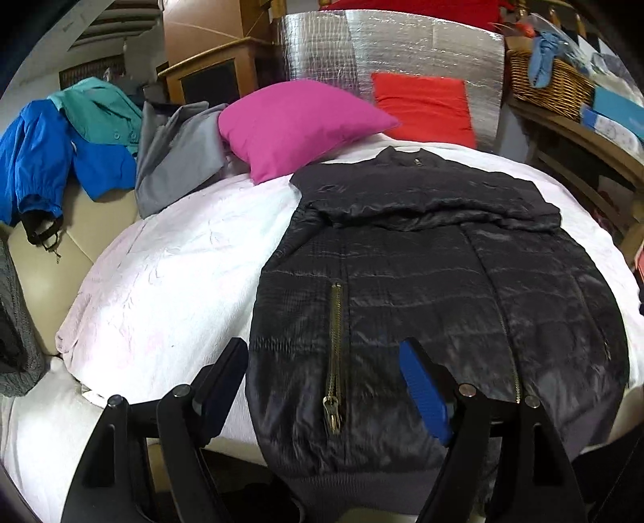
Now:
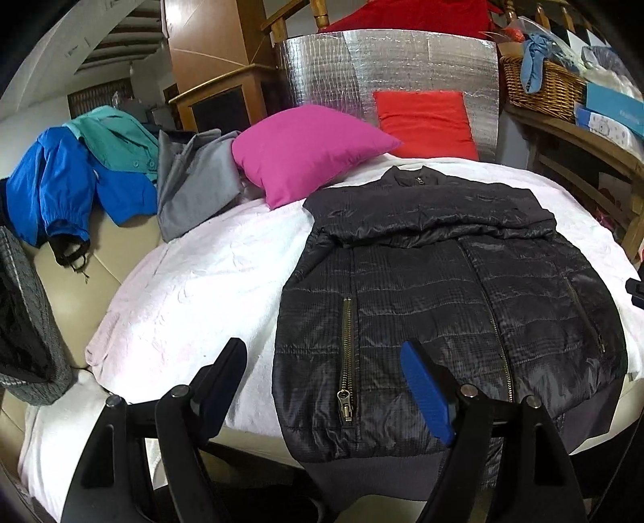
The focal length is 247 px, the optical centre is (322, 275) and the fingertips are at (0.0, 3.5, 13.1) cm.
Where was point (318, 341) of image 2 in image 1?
[301, 335]
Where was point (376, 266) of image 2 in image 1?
[370, 249]
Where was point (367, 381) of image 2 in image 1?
[359, 387]
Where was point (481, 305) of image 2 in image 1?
[489, 300]
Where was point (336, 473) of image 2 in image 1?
[321, 487]
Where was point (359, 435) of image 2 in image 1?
[348, 450]
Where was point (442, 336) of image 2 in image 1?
[448, 335]
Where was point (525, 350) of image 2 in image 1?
[535, 354]
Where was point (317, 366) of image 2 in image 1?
[299, 365]
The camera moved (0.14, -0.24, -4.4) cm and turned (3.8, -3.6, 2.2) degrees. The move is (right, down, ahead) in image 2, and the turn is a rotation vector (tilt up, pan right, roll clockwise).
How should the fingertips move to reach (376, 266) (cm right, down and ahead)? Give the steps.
In image 1: (370, 249)
Lens distortion: small
With the camera's turn undone = (370, 249) rotated by (-3.8, 3.6, -2.2) degrees = (385, 263)
Disparity in x = 385 − 376 = 9 px, too small to triangulate
Estimated depth ≈ 32.6 cm
Right of the camera ≈ 7.3 cm
Down from the camera ≈ -1.2 cm
Offset = (right, down, depth) − fingertips = (7.3, -1.2, 32.6) − (0.0, 3.5, 13.1) = (7.3, -4.7, 19.5) cm
Is that point where the fingertips would close? no
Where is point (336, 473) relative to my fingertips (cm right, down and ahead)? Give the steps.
In image 1: (321, 487)
Lens distortion: too large to triangulate
Estimated depth ≈ 18.1 cm
Right of the camera ≈ 1.4 cm
Down from the camera ≈ 19.0 cm
Offset = (right, down, depth) − fingertips = (1.4, 19.0, 18.1) − (0.0, 3.5, 13.1) = (1.4, 15.5, 5.0) cm
Is that point where the fingertips would close? no
